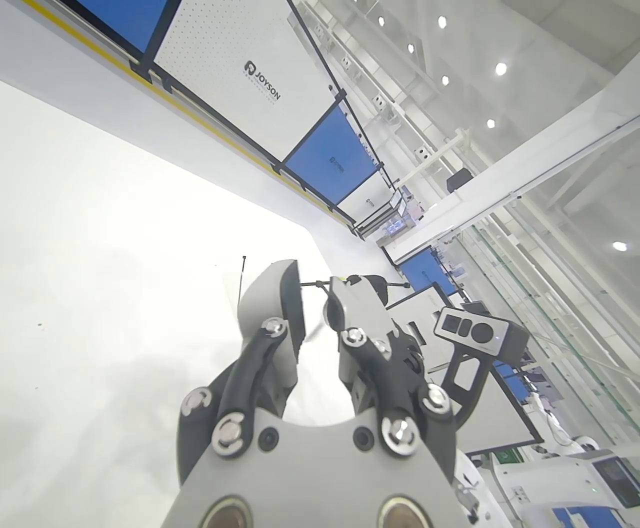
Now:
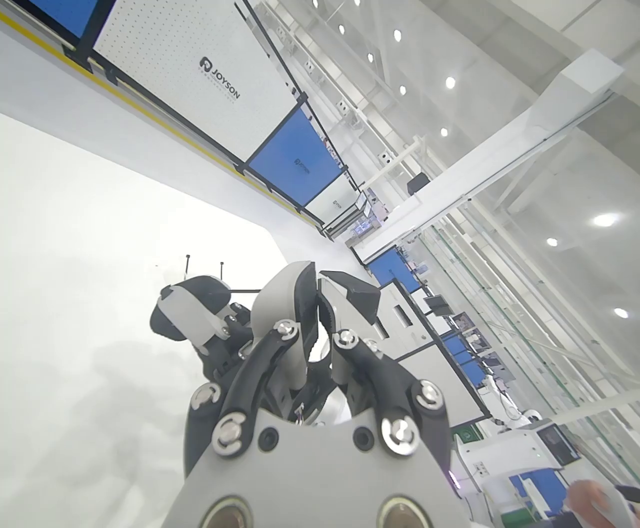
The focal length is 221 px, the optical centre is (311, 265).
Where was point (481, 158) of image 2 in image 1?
[536, 152]
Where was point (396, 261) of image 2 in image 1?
[431, 263]
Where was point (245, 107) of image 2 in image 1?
[284, 107]
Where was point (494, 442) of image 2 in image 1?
[537, 467]
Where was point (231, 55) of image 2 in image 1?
[273, 57]
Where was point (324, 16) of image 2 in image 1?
[363, 10]
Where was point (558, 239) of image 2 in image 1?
[627, 243]
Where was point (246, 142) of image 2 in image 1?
[283, 142]
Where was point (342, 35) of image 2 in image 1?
[381, 27]
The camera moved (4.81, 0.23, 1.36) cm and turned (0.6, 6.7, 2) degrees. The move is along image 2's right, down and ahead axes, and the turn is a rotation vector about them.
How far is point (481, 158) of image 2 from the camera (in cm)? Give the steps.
Match in image 1: (536, 152)
Lens distortion: small
With the camera's turn undone = (536, 152) rotated by (-0.6, -6.7, -2) degrees = (484, 159)
Disparity in x = 484 − 481 = 3 px, too small to triangulate
Depth by eye ≈ 229.3 cm
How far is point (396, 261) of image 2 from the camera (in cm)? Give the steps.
Match in image 1: (431, 263)
Lens distortion: small
With the camera's turn undone = (431, 263) rotated by (-0.6, -6.7, -2) degrees = (399, 262)
Disparity in x = 399 − 396 = 3 px, too small to triangulate
Depth by eye ≈ 335.1 cm
